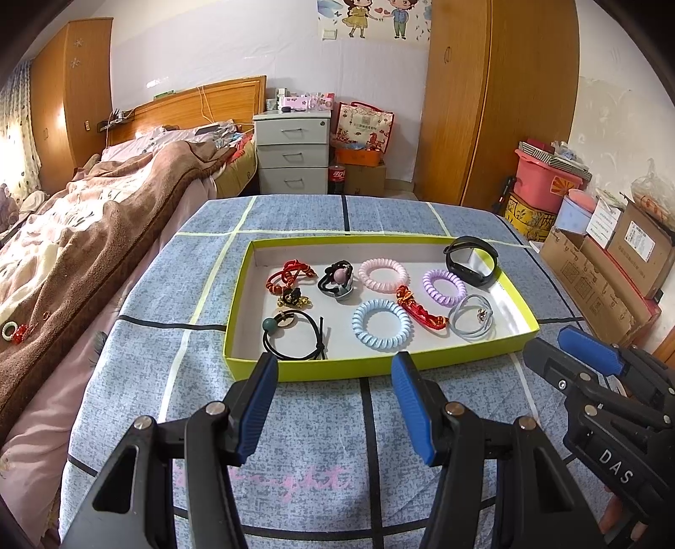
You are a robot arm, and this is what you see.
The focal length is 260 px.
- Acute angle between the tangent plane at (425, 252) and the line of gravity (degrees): 14
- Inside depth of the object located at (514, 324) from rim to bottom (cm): 3
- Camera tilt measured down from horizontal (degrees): 40
